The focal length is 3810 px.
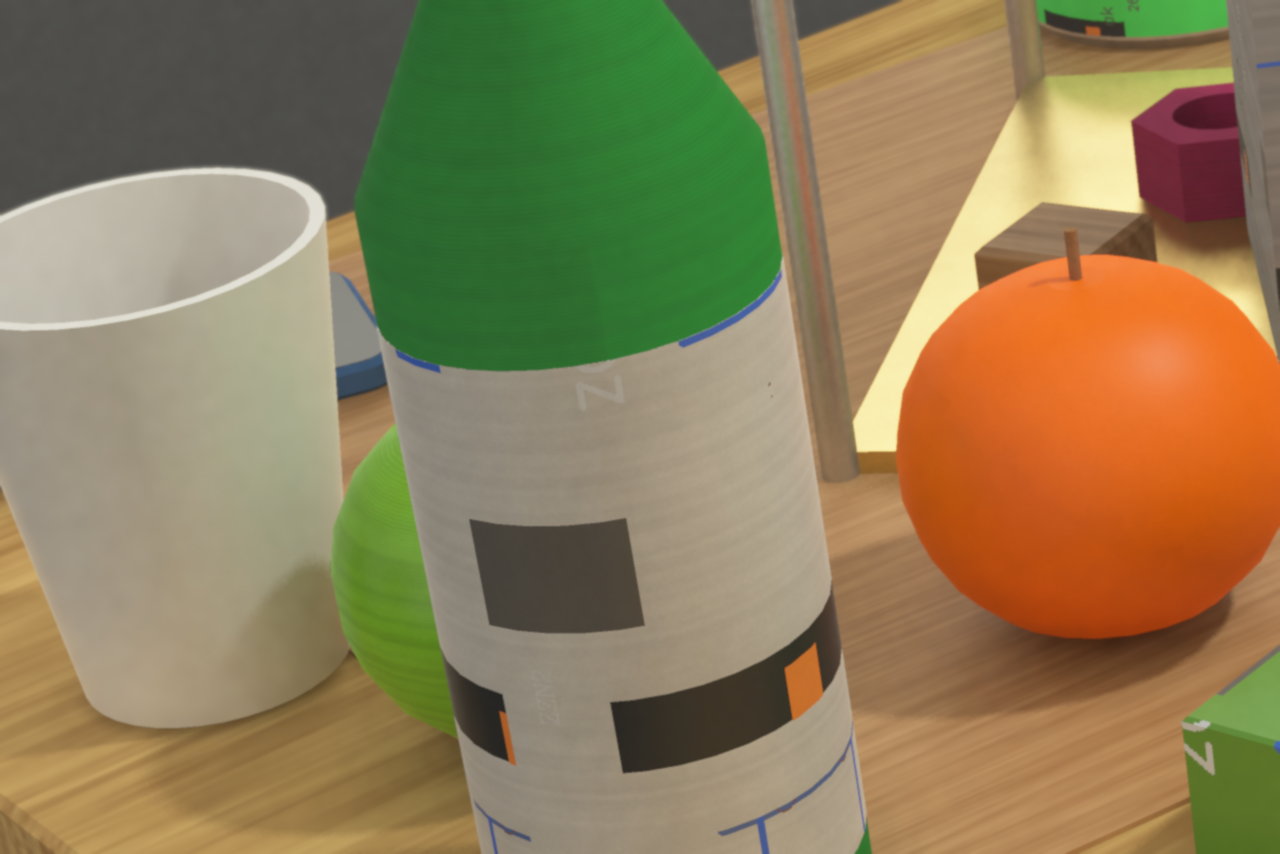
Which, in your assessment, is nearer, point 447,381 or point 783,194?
point 447,381

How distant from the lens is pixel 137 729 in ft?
2.552

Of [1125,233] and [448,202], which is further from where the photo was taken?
[1125,233]

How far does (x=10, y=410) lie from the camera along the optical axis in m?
0.741

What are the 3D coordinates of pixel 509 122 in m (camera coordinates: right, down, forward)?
(-0.020, -0.047, 0.592)

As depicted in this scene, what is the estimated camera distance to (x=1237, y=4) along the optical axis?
833 mm

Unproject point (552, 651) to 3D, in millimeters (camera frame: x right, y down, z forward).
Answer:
(-14, 37, 622)

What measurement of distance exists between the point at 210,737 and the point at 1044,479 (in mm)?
181

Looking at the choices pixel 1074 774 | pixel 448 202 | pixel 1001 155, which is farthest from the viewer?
pixel 1001 155

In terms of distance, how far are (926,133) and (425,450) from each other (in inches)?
16.45

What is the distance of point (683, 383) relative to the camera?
0.605m

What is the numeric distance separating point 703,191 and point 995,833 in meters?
0.151

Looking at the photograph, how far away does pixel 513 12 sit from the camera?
23.34 inches

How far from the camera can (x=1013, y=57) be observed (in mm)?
1022

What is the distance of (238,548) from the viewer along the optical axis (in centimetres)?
75.4

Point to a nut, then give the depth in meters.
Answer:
(1191, 154), 0.910 meters

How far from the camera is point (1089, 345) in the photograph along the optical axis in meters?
0.711

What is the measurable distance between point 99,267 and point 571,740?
0.701 ft
